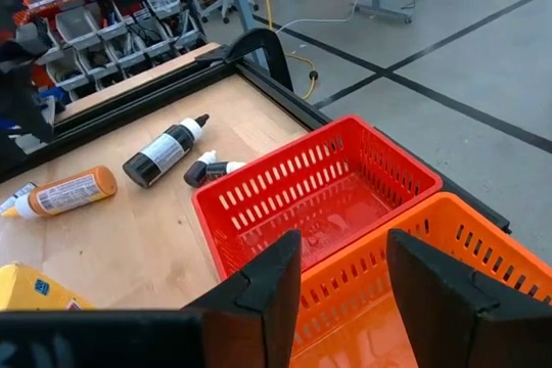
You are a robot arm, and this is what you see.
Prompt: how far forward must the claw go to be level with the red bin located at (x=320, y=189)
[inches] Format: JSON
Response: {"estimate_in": 7.4}

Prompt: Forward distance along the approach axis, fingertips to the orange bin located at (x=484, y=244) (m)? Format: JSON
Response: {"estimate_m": 0.068}

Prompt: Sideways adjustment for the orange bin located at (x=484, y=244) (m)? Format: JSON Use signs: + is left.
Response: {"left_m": -0.088}

